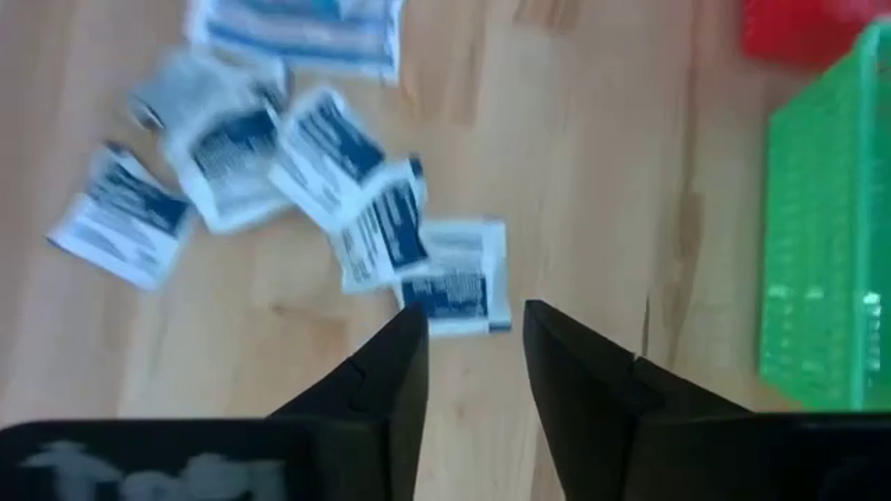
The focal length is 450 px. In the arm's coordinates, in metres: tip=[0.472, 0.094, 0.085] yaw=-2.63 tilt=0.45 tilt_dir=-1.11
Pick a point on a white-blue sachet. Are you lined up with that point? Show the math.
White-blue sachet: at (453, 283)
Going straight down, the gripper lands at: (463, 312)
Offset right in the picture ≈ -0.005 m
Offset up in the picture ≈ 0.013 m
Picture right, in the arm's axes = (cos(yaw), sin(yaw)) = (cos(-2.63), sin(-2.63)) = (-0.872, -0.490)
Picture up, in the arm's axes = (-sin(yaw), cos(yaw)) = (0.490, -0.872)
Move = offset right * picture right + offset up * picture up = -0.005 * (-0.872, -0.490) + 0.013 * (0.490, -0.872) = (0.011, -0.009) m
Goal = tip + move = (0.472, 0.094) + (0.011, -0.009) = (0.483, 0.085) m
Length of the move = sqrt(0.011^2 + (-0.009)^2) = 0.014 m
Lined up (within 0.02 m)? 0.014 < 0.02, so yes
